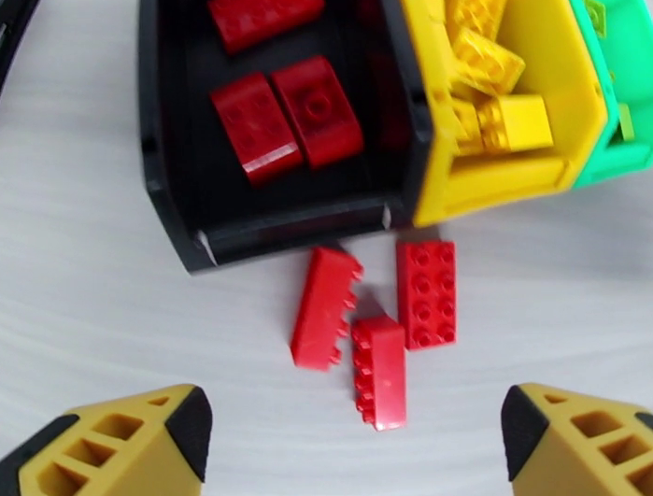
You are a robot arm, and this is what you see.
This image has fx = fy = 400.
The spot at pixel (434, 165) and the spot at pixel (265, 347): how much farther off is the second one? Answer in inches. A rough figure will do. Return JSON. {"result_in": 2}
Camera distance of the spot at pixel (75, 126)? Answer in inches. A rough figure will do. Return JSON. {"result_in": 8}
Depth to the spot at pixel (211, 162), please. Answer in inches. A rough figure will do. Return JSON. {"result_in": 8}
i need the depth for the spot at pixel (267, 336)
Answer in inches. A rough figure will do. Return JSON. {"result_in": 9}
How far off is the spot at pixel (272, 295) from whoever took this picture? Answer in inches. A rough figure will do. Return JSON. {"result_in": 9}
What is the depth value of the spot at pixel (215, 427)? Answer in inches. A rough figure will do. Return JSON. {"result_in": 9}
